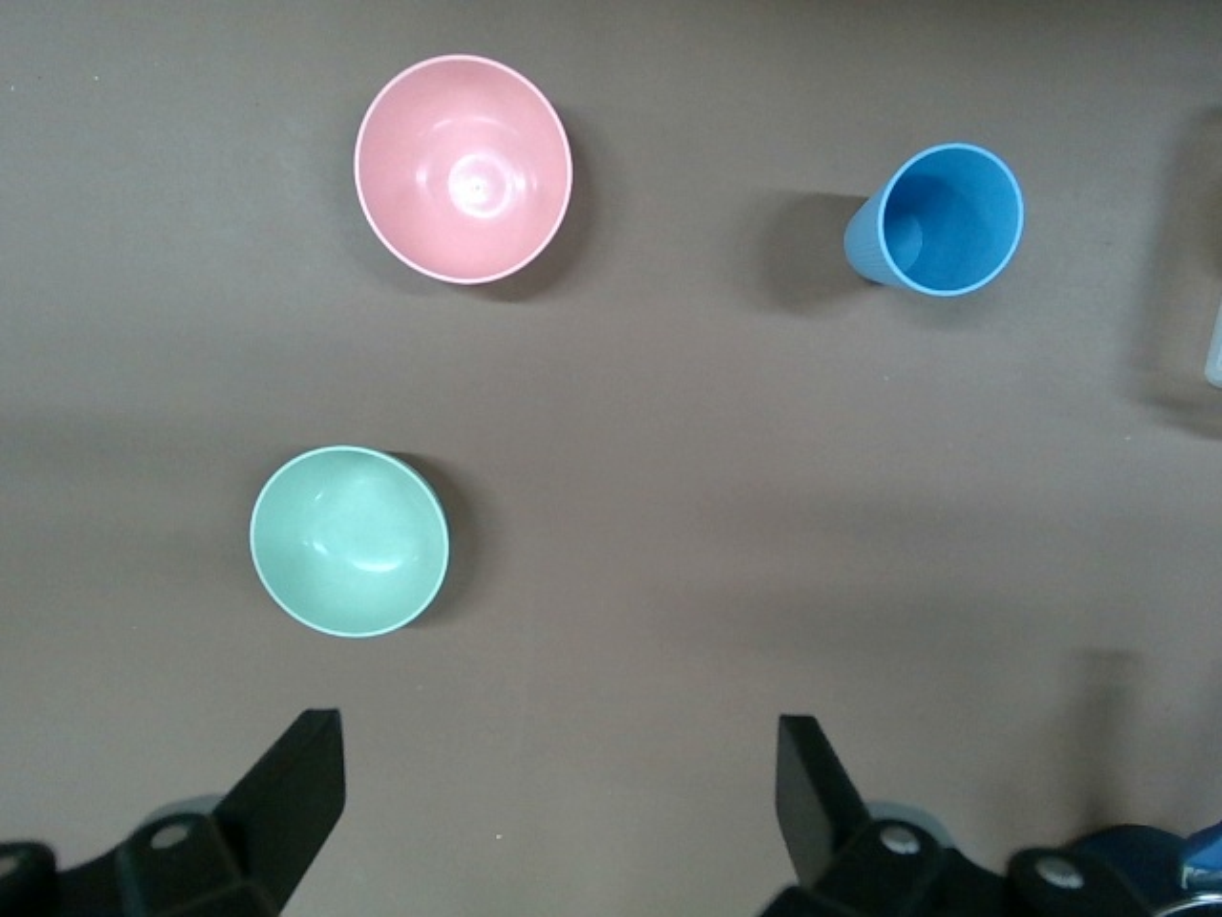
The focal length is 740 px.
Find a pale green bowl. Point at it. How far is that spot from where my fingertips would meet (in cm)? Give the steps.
Where the fingertips would meet: at (567, 730), depth ≈ 16.4 cm
Pale green bowl: at (350, 539), depth ≈ 54.9 cm
Ahead = object depth − fingertip depth = 54.9 − 16.4 = 38.5 cm
Right of the fingertips ≈ -18.7 cm
Down from the fingertips ≈ -0.2 cm
Total distance = √(ahead² + right² + down²) = √(38.5² + (-18.7)² + (-0.2)²) = 42.8 cm
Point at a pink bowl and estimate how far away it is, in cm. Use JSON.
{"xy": [464, 161], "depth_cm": 49.7}
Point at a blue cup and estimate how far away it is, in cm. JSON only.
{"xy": [940, 230], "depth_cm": 48.7}
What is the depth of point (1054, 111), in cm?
50.4
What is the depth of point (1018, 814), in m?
0.60
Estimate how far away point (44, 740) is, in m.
0.58
